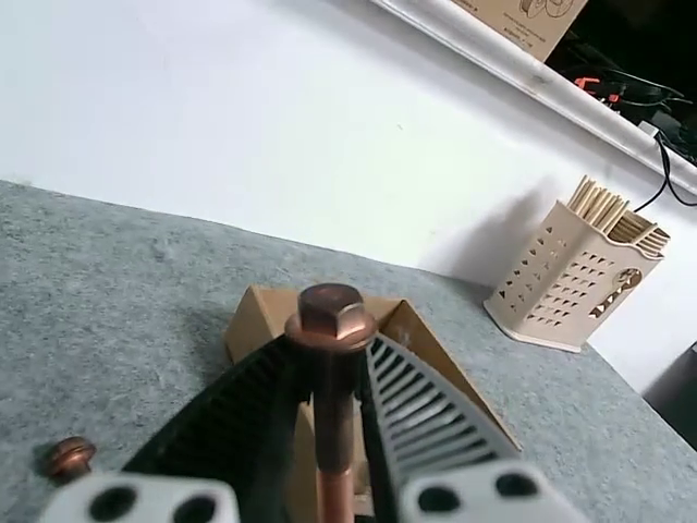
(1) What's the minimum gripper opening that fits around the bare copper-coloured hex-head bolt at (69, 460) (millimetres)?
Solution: 18 mm
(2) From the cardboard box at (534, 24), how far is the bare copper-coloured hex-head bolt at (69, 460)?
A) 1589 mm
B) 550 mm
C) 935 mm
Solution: B
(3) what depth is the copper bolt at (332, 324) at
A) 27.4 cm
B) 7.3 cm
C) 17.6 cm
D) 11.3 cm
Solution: D
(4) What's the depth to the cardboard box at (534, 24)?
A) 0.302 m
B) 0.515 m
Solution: B
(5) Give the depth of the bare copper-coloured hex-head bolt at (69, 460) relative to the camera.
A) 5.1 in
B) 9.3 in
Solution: B
